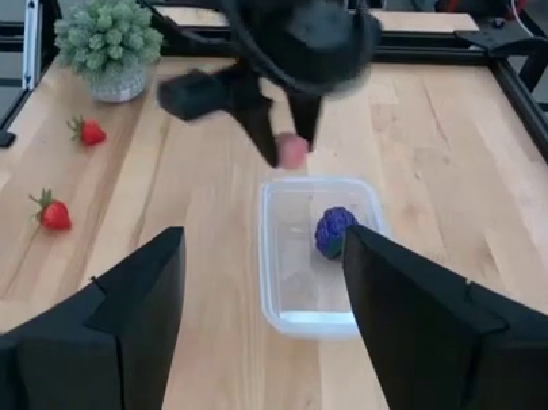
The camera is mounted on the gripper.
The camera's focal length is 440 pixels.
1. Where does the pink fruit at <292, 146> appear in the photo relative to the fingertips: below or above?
Above
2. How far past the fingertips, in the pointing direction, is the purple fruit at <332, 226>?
29.0 cm
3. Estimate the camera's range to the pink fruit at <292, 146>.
36.7 cm
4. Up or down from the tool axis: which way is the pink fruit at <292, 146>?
Down
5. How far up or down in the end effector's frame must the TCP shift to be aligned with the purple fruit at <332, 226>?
14.8 cm down
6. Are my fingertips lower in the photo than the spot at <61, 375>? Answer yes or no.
No
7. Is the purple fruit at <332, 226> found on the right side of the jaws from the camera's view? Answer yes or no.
Yes
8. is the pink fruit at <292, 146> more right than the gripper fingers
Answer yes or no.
Yes
